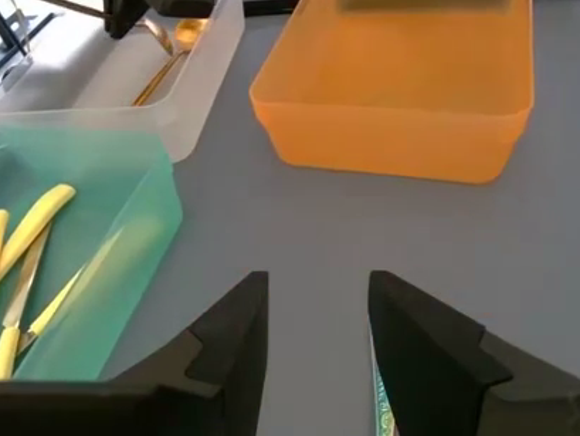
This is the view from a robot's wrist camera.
Determine the additional camera distance of the point at column 471, row 7 over the point at column 474, row 277. I need it in cm.
Answer:
17.6
Camera-to-point at column 407, row 323 range, in cm?
Answer:
8.3
camera to the point at column 143, row 205 distance pls
I need it in cm.
Answer:
29.9
camera distance: the point at column 477, row 179 less than the point at column 192, row 182? True or false?
Answer:
True.
Tell me the distance from the viewpoint to the point at column 529, row 10. I need it in cm.
Answer:
32.8
